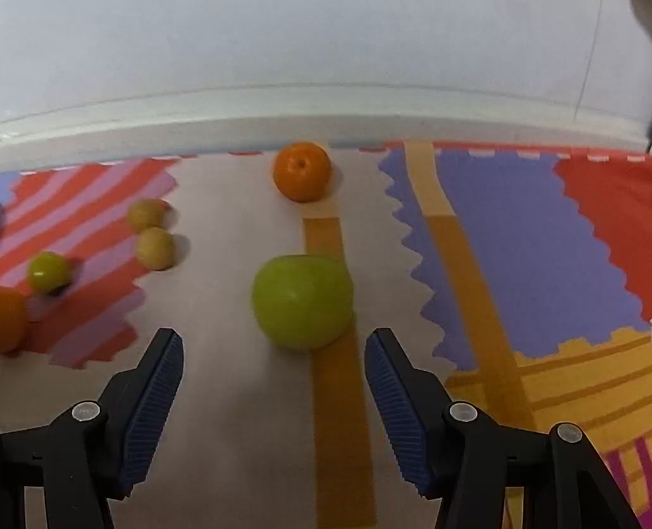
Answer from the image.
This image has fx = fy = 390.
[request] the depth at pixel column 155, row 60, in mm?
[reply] 253 millimetres.
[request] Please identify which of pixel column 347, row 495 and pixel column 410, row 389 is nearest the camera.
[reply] Pixel column 410, row 389.
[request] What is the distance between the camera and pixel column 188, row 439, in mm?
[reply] 161 millimetres.
